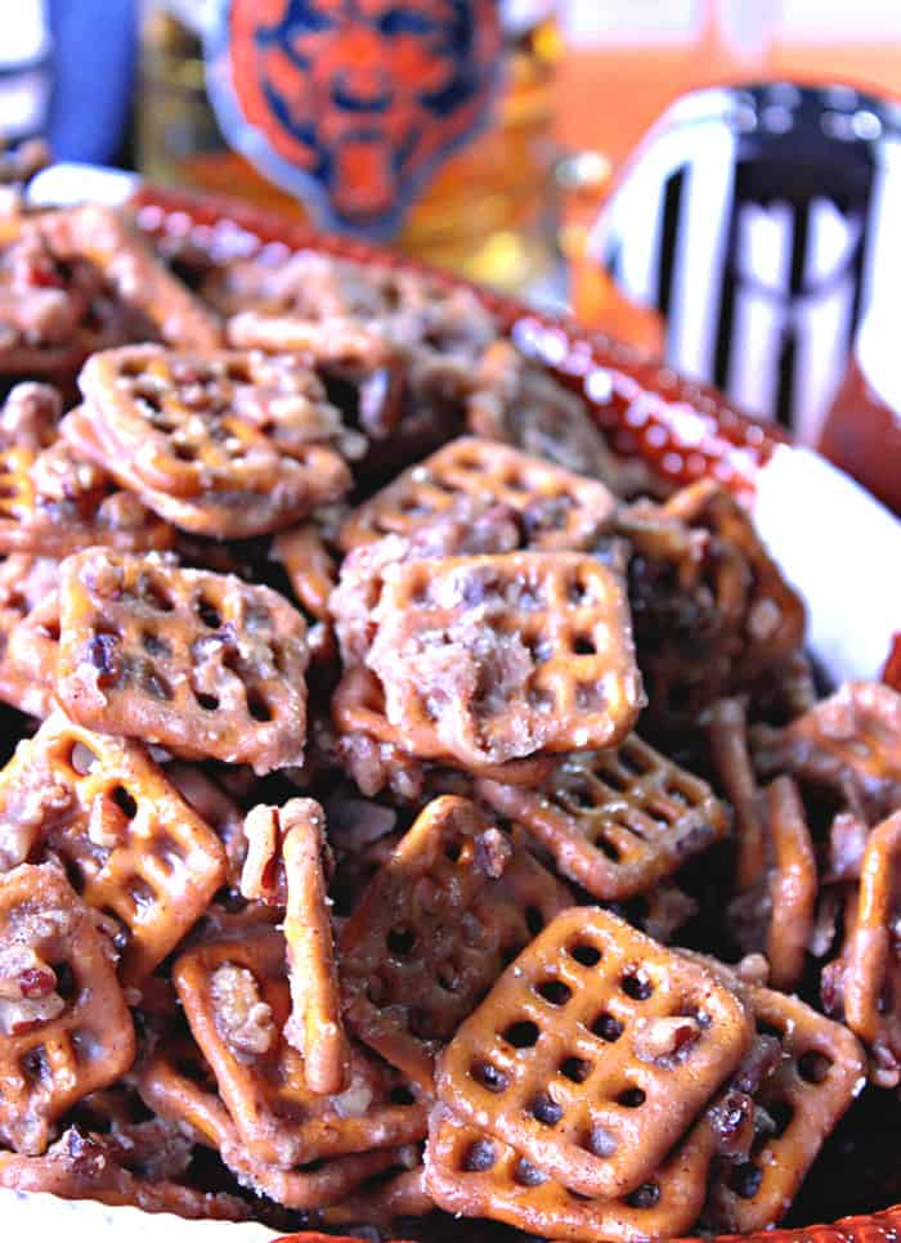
Could you tell me whether the square waffle pretzel at x=592, y=1053 would fit into a gap 4 centimetres wide?
yep
How far away does the square waffle pretzel at x=592, y=1053 sit from the point where this was shot (centimetres)? Number only.
24.7
